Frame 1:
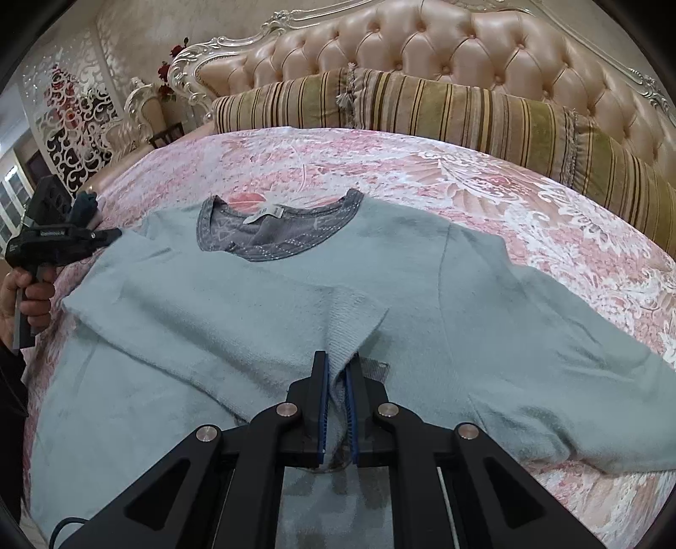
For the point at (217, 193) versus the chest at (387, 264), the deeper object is the point at (217, 193).
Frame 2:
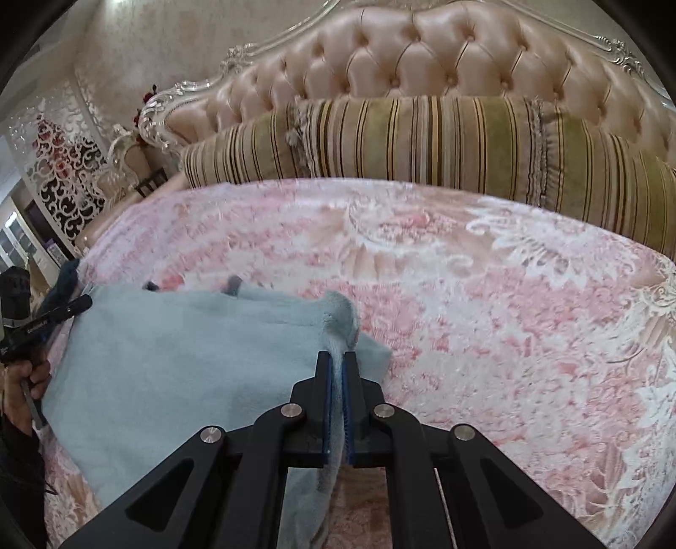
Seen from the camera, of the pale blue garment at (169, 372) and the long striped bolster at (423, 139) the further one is the long striped bolster.
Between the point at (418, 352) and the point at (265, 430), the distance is 104 millimeters.
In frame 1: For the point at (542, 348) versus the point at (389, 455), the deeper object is the point at (542, 348).
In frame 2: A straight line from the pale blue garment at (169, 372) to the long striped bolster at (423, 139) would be 504 millimeters long.
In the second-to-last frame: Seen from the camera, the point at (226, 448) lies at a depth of 67 millimeters.
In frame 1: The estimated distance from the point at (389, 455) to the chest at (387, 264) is 115 millimeters.
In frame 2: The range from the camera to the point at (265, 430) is 67 millimeters.
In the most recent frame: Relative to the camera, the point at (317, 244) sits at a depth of 231 millimeters.
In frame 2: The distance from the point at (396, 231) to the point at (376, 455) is 187 millimeters.
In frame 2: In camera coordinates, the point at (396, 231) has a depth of 216 millimeters.
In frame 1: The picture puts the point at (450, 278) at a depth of 143 millimeters.
